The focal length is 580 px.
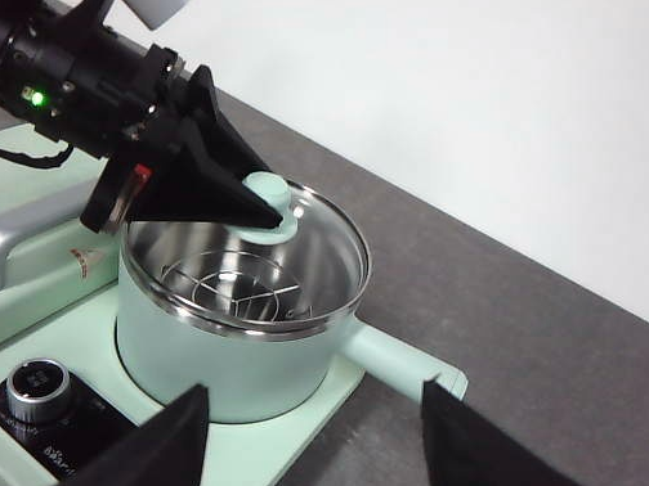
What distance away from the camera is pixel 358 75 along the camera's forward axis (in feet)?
2.460

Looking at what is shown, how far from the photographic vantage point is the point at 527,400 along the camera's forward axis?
0.530 meters

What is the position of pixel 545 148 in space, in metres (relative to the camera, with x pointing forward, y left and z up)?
(0.674, -0.252, 0.108)

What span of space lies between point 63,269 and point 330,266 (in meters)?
0.178

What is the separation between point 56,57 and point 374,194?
513 mm

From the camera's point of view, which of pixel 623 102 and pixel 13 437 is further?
pixel 623 102

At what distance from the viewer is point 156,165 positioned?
28.4 centimetres

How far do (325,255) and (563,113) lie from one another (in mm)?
389

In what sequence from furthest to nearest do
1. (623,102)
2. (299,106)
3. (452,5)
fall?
(299,106)
(452,5)
(623,102)

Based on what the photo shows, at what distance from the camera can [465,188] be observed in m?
0.738

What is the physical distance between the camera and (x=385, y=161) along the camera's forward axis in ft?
2.555

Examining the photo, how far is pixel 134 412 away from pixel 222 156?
0.543ft

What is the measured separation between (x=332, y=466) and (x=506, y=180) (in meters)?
0.431

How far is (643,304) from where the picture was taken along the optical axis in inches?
26.91

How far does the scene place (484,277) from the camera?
666mm

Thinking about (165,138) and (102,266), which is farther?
(102,266)

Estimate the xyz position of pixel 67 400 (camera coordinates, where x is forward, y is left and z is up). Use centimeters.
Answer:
(33.4, 14.9, -9.2)

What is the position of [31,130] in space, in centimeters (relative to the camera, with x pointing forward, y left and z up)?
(51.0, 25.6, 9.8)

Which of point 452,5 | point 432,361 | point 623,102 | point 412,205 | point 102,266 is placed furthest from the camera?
point 412,205

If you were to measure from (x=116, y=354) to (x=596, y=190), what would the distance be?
1.779 feet

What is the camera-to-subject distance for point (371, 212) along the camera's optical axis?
2.330ft

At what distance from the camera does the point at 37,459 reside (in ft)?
1.026

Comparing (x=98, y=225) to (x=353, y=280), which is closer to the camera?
(x=98, y=225)
